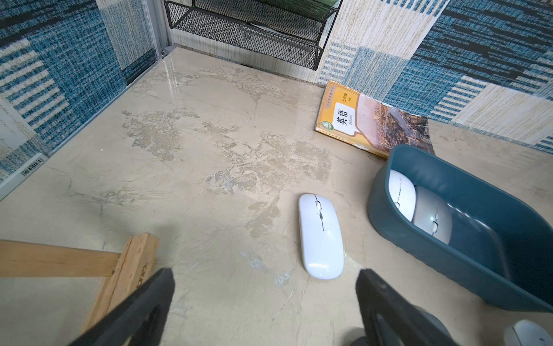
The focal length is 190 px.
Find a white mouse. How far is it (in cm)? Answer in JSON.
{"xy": [319, 227], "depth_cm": 25.5}
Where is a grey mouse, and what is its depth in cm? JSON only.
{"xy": [433, 212], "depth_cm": 30.7}
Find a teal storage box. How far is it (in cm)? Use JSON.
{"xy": [496, 257], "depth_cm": 31.0}
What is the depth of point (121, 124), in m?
0.330
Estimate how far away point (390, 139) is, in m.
0.416
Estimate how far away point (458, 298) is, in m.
0.262
